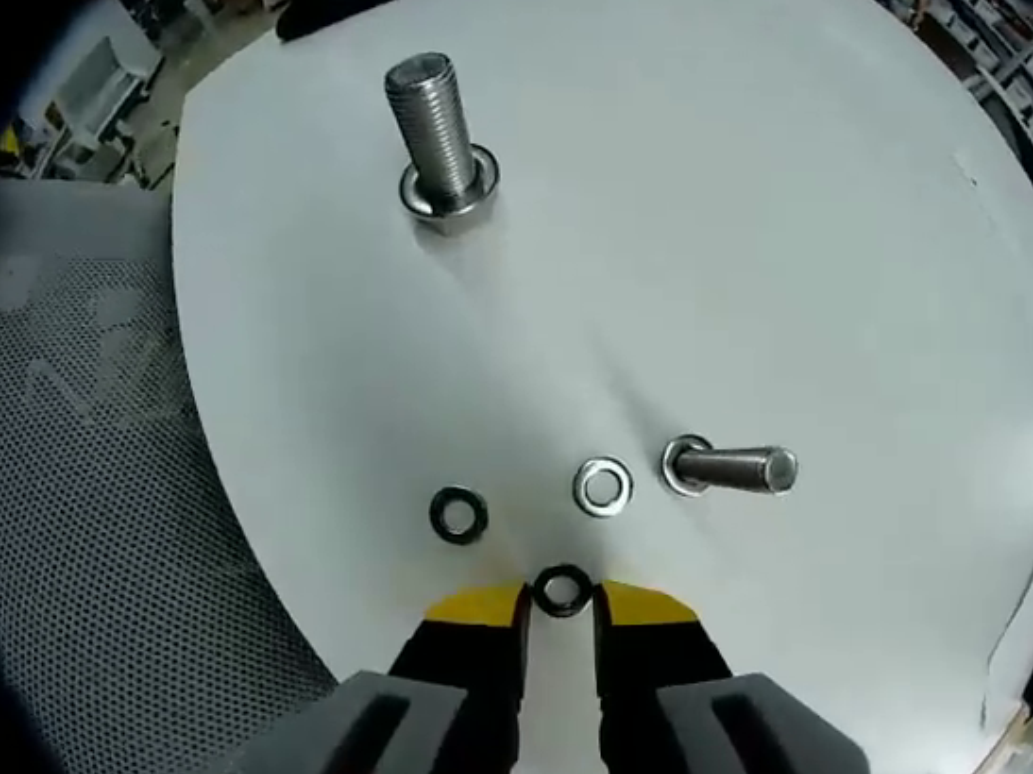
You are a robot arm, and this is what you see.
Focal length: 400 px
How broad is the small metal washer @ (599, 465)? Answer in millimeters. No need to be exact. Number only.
19
